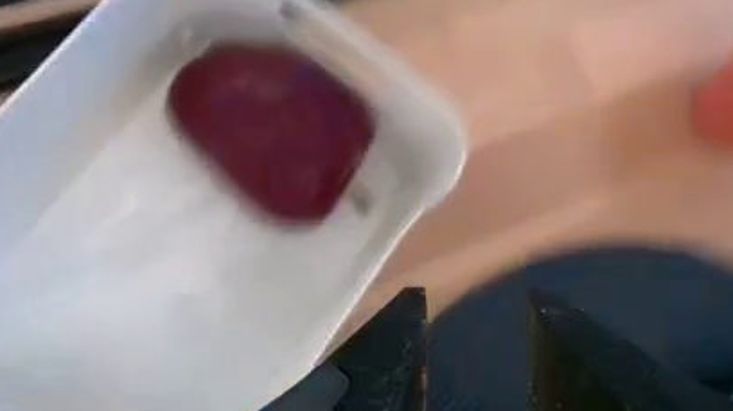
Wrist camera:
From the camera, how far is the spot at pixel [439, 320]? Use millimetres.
Maybe 296 mm.
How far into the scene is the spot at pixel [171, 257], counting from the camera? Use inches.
I'd say 11.1 in.
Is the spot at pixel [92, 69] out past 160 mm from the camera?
yes
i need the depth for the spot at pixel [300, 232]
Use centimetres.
Roughly 29.3 cm.
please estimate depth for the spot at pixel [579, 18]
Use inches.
13.2 in, roughly.
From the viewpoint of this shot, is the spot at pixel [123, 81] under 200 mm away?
no
